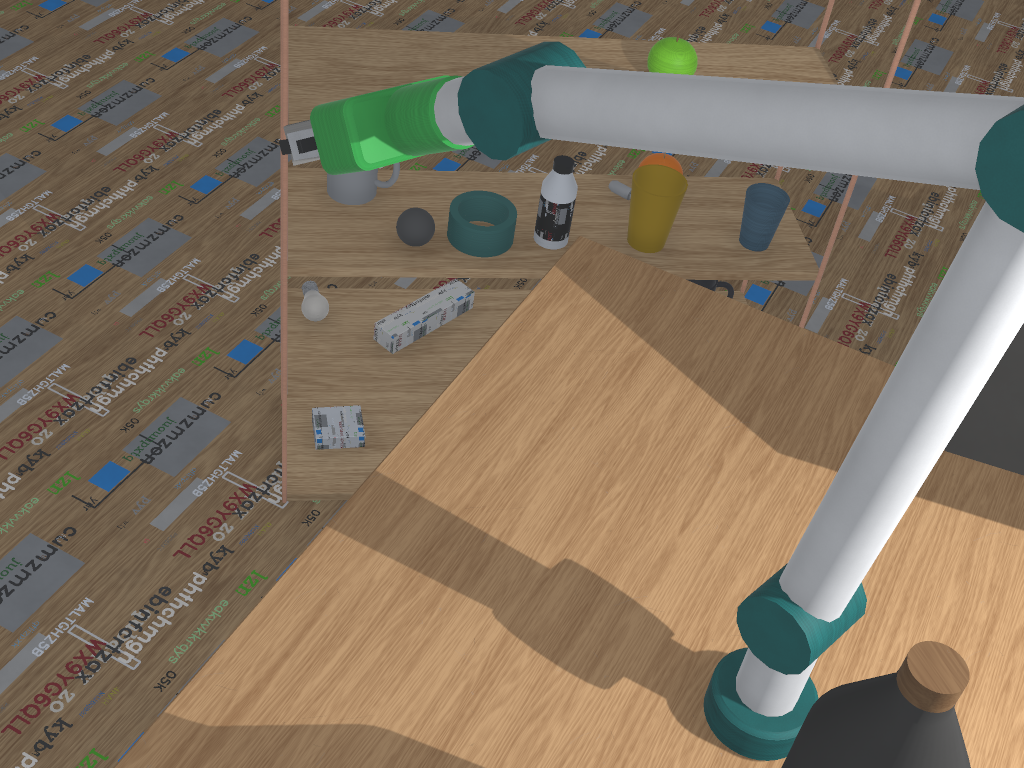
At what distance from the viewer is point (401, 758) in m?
0.91

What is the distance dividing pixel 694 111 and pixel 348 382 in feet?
4.61

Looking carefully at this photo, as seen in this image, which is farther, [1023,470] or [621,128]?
[1023,470]

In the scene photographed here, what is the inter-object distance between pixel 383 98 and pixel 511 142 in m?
0.15

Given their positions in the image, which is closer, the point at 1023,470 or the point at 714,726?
the point at 714,726

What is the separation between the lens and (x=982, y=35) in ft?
12.37

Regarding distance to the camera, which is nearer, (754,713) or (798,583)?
(798,583)

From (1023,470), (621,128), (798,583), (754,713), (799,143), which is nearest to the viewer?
(799,143)

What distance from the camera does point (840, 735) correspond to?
0.67 meters

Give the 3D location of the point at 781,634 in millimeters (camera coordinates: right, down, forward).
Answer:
(174, 162, 858)

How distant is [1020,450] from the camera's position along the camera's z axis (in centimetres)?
99.8

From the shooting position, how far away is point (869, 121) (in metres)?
0.66

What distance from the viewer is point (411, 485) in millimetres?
1093

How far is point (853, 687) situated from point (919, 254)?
95.82 inches

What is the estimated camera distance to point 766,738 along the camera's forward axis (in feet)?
3.02

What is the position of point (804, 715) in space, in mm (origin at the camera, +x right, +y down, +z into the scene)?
(205, 233, 935)

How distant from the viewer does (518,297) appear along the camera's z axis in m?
2.28

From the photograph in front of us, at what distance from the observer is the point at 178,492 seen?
2.22 meters

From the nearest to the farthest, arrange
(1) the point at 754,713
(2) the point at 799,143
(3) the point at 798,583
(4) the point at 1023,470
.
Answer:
(2) the point at 799,143 → (3) the point at 798,583 → (1) the point at 754,713 → (4) the point at 1023,470

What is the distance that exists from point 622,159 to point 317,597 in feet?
7.35

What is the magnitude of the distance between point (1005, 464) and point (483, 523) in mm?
406

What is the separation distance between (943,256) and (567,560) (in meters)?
2.16

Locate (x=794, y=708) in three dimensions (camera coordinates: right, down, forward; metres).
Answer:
(0.199, 0.229, 0.938)
